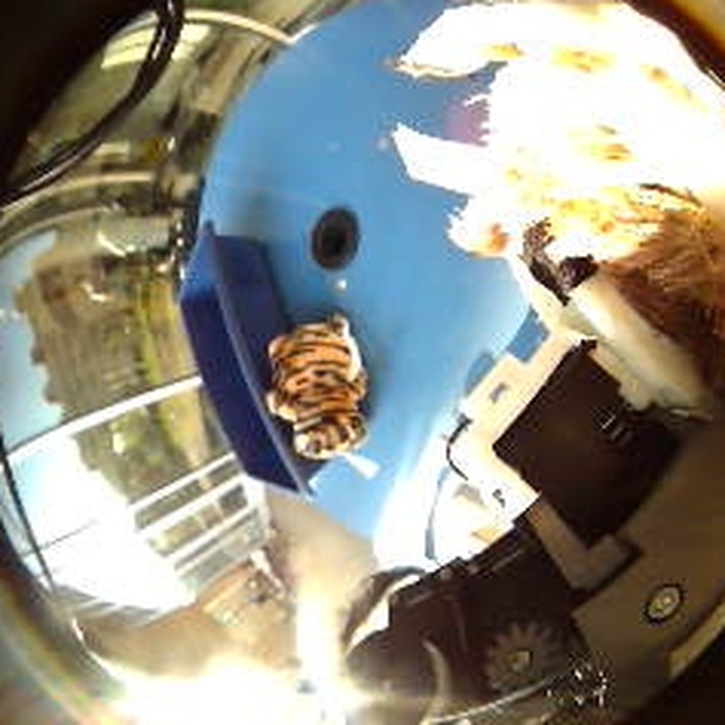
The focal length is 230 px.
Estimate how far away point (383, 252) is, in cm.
22.7
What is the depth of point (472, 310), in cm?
20.0
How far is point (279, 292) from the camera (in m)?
0.320
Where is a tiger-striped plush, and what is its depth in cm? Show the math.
Pixel: (319, 371)
Endpoints: (316, 322), (316, 457)
Size in pixels = 457 - 322 = 135 px
Actual size ≈ 14.2 cm
Depth = focal length × actual size / size in pixels = 230 × 14.2 / 135 = 24.2 cm
